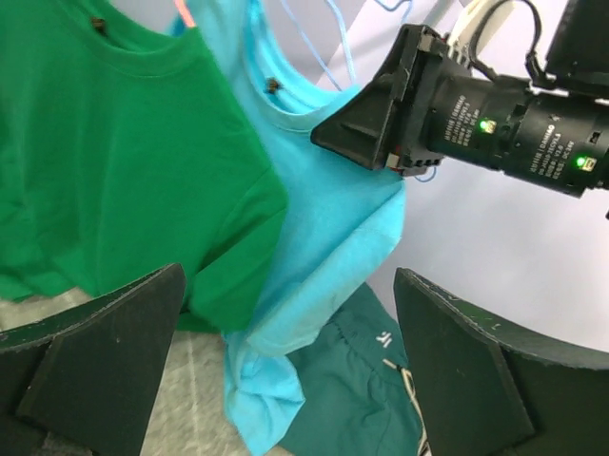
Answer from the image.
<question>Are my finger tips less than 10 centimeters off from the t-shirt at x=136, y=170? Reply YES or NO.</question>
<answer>NO</answer>
